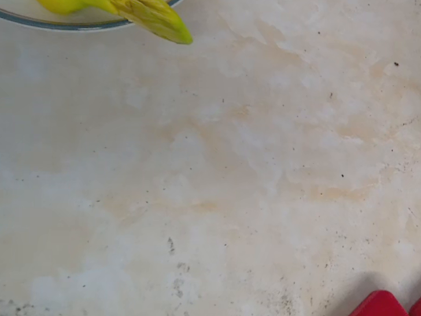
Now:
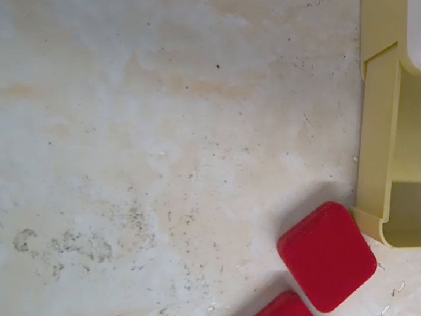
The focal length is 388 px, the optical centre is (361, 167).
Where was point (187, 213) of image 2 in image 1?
[325, 299]
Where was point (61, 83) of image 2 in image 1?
[234, 197]
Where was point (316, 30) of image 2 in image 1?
[410, 141]
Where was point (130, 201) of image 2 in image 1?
[282, 290]
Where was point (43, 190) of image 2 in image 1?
[219, 283]
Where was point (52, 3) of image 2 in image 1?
[230, 140]
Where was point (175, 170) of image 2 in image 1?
[314, 261]
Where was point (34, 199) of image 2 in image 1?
[213, 291]
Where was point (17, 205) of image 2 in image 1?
[201, 297]
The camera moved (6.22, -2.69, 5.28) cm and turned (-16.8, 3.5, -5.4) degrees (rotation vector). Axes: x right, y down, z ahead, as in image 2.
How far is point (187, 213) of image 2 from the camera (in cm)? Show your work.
Same point in image 1: (325, 299)
Lens distortion: small, but non-square pixels can throw off triangulation
Depth ≈ 24.8 cm
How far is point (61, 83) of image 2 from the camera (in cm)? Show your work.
Same point in image 1: (234, 197)
Lens distortion: small, but non-square pixels can throw off triangulation
Depth ≈ 22.0 cm
